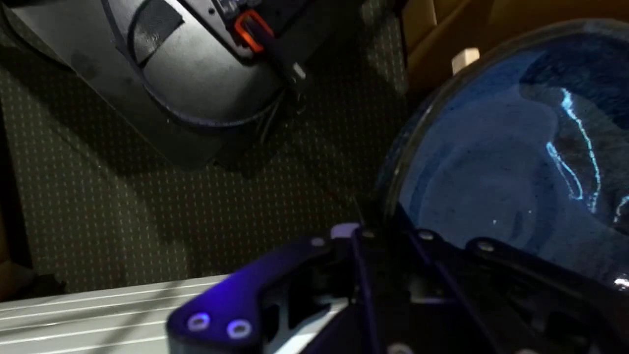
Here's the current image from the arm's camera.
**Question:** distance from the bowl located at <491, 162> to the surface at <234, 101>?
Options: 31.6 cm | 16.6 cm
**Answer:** 31.6 cm

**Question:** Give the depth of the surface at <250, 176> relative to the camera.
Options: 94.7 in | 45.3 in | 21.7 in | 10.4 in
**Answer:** 45.3 in

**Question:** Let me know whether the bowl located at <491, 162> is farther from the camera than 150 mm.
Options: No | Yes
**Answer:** Yes

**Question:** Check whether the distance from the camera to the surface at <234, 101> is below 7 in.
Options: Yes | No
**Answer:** No

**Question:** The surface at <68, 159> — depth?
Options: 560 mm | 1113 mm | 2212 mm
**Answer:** 1113 mm

